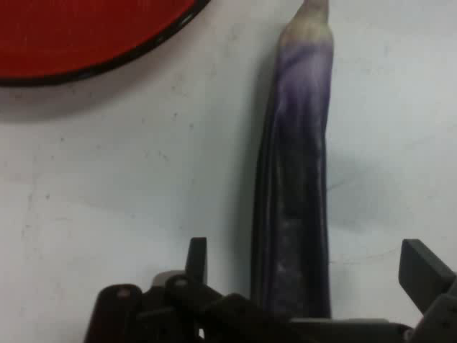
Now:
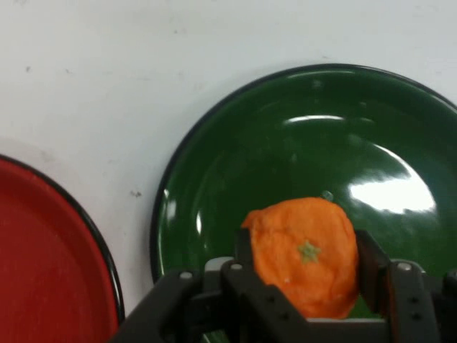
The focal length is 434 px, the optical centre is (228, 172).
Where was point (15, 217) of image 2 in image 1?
out of view
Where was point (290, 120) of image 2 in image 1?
out of view
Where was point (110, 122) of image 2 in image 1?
out of view
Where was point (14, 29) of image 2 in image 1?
out of view
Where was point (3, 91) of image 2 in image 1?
out of view
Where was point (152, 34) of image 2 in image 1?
out of view
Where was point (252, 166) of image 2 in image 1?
out of view
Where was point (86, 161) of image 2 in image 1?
out of view
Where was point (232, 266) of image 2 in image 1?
on the gripper
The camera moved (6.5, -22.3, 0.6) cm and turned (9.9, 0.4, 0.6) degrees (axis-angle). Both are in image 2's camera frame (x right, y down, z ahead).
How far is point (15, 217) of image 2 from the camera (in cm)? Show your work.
Match in image 1: out of view, so can't triangulate
Estimated depth ≈ 27.9 cm
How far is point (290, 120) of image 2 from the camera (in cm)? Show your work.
Match in image 1: out of view, so can't triangulate
Estimated depth ≈ 29.5 cm
